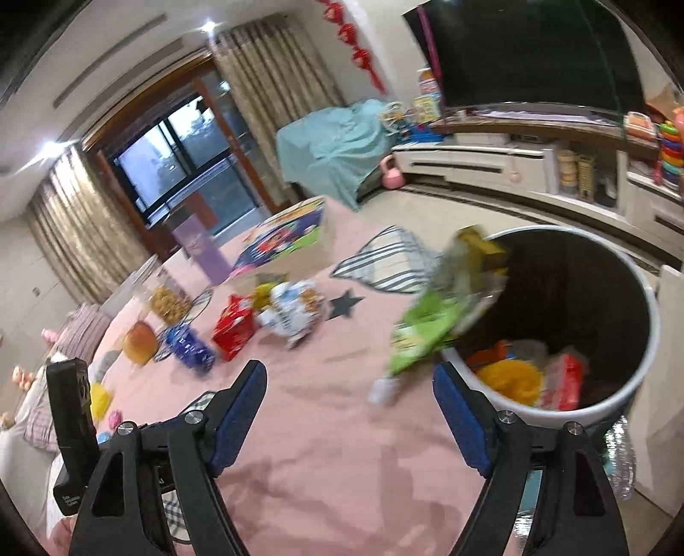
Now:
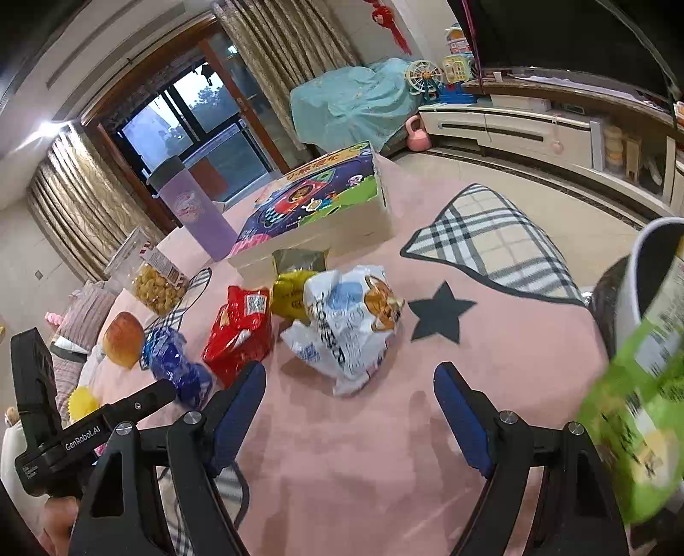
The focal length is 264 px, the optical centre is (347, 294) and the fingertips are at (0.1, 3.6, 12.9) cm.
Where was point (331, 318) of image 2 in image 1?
[282, 306]
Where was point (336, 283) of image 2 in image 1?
[287, 289]
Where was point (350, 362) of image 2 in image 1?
[291, 326]
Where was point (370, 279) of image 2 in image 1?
[305, 286]
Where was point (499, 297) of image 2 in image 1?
[377, 294]
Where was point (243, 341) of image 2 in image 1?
[238, 323]
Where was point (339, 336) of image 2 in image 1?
[286, 315]
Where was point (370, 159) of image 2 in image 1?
[321, 214]
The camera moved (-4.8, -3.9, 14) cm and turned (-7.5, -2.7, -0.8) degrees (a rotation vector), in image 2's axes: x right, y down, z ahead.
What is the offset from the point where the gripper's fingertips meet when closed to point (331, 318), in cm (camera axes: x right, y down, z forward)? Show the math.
Match in image 1: (282, 306)
Lens distortion: small
Without the rotation = (282, 306) rotated by (7.5, 2.7, 0.8) degrees = (295, 271)
Parallax in y = 271 − 318 = -47 px
Pixels from centre = 271 − 294 = -23 px
Depth = (focal length × move down − pixels from centre × move ahead) / parallax = (264 × (-3.9) − (-23) × 14) / (-47) = (-1029.6 − (-322)) / (-47) = -707.6 / (-47) = 15.1 cm
Right of the camera = (x − centre x) × depth / focal length = (331 − 347) × 15.1 / 264 = -0.9 cm
Down from the camera = (y − centre y) × depth / focal length = (318 − 294) × 15.1 / 264 = 1.4 cm
Offset = (right, down, depth) − fingertips = (-0.9, 1.4, 15.1) − (0.1, 3.6, 12.9) = (-1.0, -2.2, 2.2) cm
Would closing now pinch that exact spot? no
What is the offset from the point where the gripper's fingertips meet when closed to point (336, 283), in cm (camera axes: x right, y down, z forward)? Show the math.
Match in image 1: (287, 289)
Lens distortion: too large to triangulate
Depth by eye ≈ 15.5 cm
Right of the camera = (x − centre x) × depth / focal length = (336 − 347) × 15.5 / 264 = -0.6 cm
Down from the camera = (y − centre y) × depth / focal length = (283 − 294) × 15.5 / 264 = -0.6 cm
Offset = (right, down, depth) − fingertips = (-0.6, -0.6, 15.5) − (0.1, 3.6, 12.9) = (-0.7, -4.2, 2.6) cm
Would closing now pinch that exact spot? no
